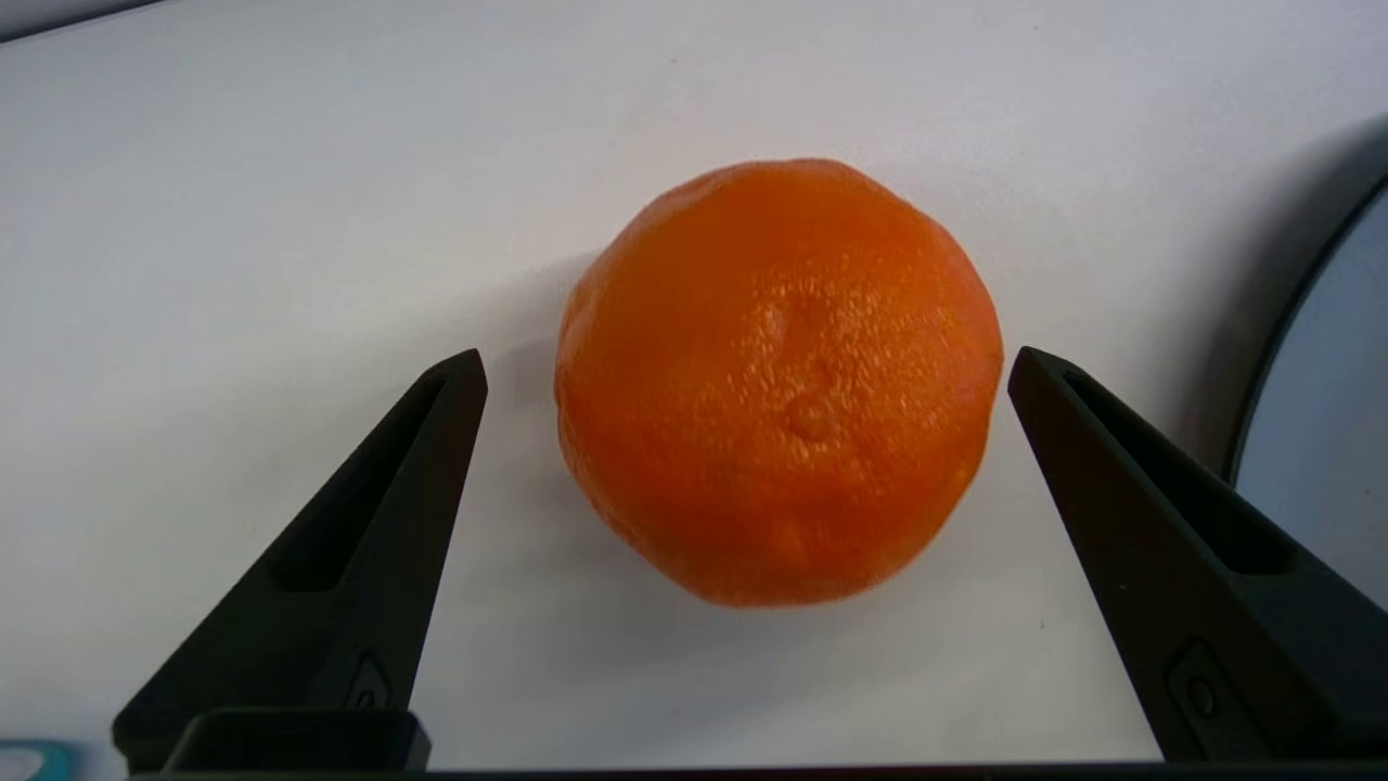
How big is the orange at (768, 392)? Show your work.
Physical span ≈ 6.1 cm
Edges: (645, 556), (909, 205)
Apparent span = √((909 − 645)² + (556 − 205)²) = 439 px
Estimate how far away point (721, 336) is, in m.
0.087
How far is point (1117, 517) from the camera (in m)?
0.091
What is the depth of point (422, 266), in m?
0.153
